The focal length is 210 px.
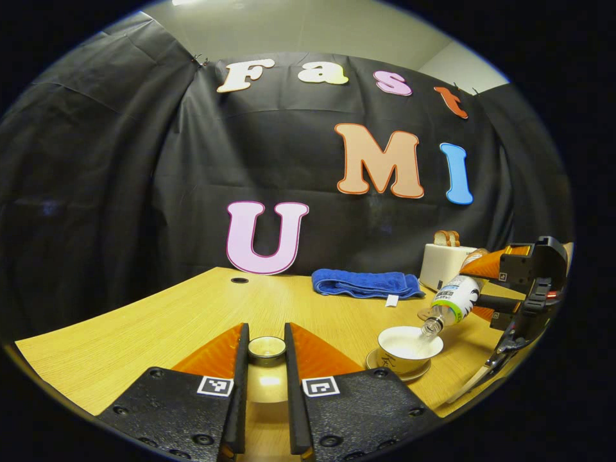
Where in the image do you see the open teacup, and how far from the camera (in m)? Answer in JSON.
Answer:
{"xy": [410, 342], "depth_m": 0.193}

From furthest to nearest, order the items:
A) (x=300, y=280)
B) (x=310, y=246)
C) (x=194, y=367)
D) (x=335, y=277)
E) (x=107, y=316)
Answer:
(x=310, y=246) → (x=300, y=280) → (x=335, y=277) → (x=107, y=316) → (x=194, y=367)

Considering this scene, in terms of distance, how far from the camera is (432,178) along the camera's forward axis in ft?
2.272

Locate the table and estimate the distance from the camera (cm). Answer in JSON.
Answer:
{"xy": [165, 328], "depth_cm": 22.3}

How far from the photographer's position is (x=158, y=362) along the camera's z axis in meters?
0.140

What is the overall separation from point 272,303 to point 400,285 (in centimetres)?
39.1

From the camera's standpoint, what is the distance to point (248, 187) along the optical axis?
2.556 feet

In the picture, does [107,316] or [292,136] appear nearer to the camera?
[107,316]

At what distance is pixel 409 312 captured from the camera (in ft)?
1.328

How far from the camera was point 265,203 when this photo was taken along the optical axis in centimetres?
77.4

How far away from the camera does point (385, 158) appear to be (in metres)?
0.722

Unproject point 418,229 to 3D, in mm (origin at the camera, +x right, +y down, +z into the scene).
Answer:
(427, -9, 709)

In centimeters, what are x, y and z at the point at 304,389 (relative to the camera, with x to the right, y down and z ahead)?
(0.3, 7.6, 6.3)

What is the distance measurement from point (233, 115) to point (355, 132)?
1.821 feet

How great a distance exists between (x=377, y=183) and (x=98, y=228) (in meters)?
0.969

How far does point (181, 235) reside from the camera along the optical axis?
0.673 m

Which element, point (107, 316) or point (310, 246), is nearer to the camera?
point (107, 316)

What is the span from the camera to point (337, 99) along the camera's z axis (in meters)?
0.749

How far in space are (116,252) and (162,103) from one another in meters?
0.719

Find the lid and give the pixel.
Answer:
[267,346]
